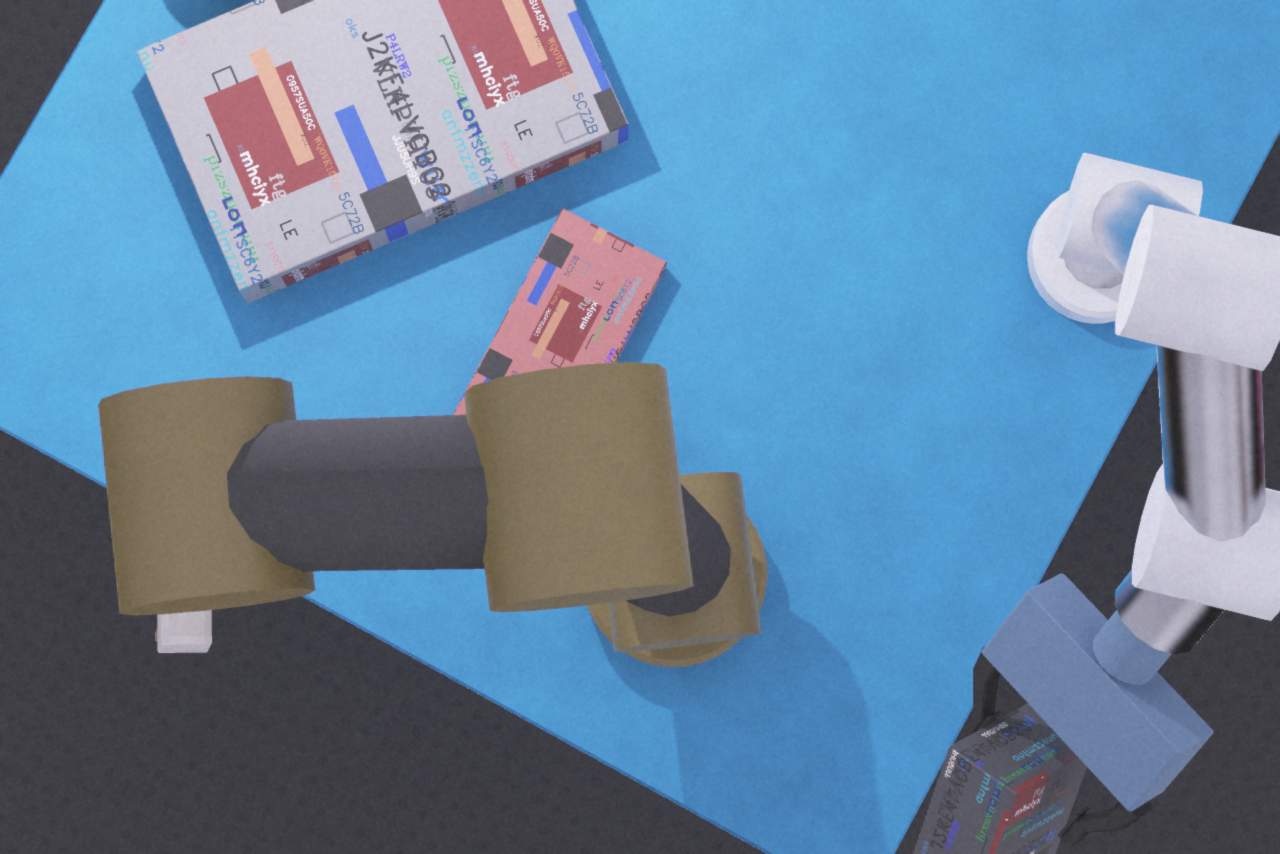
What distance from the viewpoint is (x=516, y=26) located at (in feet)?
7.365

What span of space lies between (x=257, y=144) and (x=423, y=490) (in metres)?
0.753

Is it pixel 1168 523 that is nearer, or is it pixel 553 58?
pixel 1168 523

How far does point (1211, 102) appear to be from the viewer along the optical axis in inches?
90.72

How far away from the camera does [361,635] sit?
115.72 inches

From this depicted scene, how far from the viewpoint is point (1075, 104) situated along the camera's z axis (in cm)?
230.3

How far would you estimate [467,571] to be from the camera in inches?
88.76

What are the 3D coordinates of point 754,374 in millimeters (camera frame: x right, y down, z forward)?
(84, -39, 2275)

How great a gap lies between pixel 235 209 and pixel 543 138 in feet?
0.749

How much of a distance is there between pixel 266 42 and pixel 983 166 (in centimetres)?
53.7

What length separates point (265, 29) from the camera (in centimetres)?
224.2

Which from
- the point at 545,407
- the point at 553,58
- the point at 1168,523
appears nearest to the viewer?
the point at 545,407

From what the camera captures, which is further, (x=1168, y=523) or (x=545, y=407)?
(x=1168, y=523)

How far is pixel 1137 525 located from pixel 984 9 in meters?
0.799

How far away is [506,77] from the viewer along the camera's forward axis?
2240mm

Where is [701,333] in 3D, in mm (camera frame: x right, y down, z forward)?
(45, -69, 2278)

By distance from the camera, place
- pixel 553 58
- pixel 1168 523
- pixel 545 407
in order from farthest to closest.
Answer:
pixel 553 58
pixel 1168 523
pixel 545 407

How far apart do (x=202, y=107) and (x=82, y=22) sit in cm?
82.2

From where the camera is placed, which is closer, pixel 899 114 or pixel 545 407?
pixel 545 407

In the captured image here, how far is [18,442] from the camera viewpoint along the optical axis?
9.702ft

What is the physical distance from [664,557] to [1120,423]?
2.747 ft

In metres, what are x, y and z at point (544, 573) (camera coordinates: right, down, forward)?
(-0.046, 0.071, 1.499)

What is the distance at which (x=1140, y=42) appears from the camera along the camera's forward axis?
2.309m
